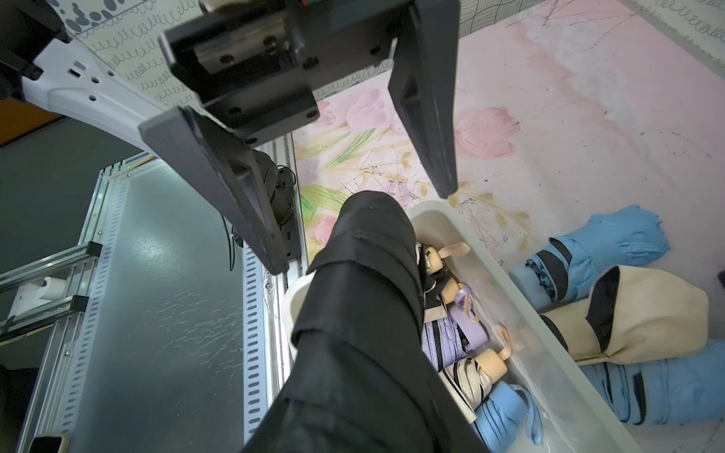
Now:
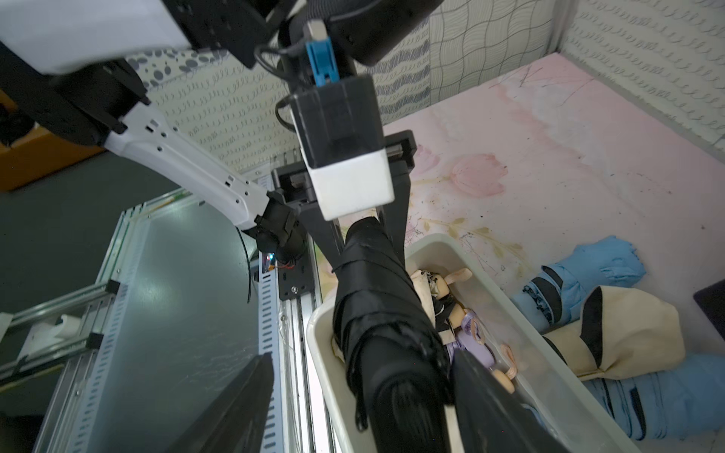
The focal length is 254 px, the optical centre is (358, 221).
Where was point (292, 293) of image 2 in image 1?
[277, 260]
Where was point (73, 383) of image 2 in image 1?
[63, 344]
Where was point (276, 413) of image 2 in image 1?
[260, 381]
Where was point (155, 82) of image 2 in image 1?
[108, 14]
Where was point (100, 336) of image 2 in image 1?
[85, 299]
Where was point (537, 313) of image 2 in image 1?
[539, 290]
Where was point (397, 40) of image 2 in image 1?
moved
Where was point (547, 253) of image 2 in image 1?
[557, 223]
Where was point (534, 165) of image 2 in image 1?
[551, 121]
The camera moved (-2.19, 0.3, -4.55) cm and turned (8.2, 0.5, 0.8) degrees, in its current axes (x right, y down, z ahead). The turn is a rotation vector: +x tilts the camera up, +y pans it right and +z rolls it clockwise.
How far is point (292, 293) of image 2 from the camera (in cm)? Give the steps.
Match in image 1: (277, 260)
Lens distortion: small
Corrected for the turn = (277, 260) rotated by (-8.2, -0.5, -0.8) degrees = (273, 300)
Shift in x = 273 − 292 = -19 px
Pixels from centre = 273 − 358 = -85 px
Depth = (focal length × move right − pixels from centre × move ahead) / shift = (254 × (-2.19) − (-85) × (-4.55)) / (-19) = (-556.26 − 386.75) / (-19) = -943.01 / (-19) = 49.6 cm
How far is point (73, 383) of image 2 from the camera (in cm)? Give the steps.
Match in image 1: (63, 344)
Lens distortion: small, but non-square pixels can throw off triangulation
Depth by eye ≈ 53.0 cm
